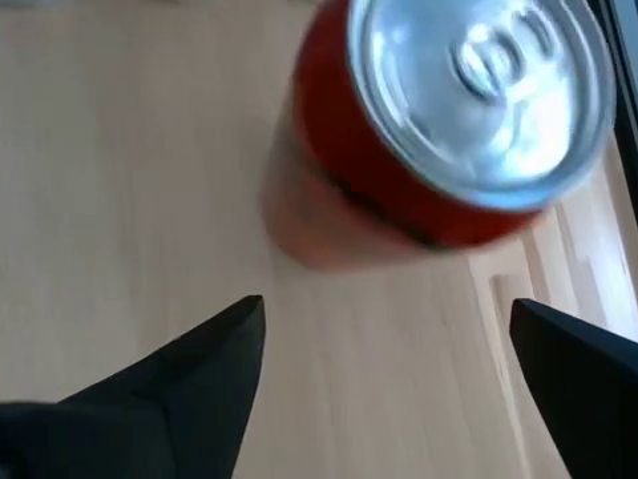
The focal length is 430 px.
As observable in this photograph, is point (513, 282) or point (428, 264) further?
point (513, 282)

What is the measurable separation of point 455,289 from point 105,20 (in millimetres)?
189

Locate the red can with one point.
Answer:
[449,127]

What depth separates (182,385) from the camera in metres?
0.066

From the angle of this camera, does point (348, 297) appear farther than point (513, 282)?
No

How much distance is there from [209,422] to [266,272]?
0.110 meters

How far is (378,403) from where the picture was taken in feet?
0.611

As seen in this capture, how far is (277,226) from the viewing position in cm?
18.6

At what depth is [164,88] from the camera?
0.183 metres

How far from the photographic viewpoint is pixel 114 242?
173 mm

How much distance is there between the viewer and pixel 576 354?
0.077 metres

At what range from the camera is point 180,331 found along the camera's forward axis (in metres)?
0.174

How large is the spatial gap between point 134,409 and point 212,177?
0.136 m

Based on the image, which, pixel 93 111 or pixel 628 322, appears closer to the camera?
pixel 93 111

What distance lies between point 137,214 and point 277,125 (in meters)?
0.068

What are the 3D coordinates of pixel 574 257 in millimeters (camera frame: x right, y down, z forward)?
(242, 17, 384)

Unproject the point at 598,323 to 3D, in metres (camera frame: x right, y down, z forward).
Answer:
(0.264, 0.080, 0.381)

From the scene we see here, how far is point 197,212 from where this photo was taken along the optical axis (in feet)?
0.593
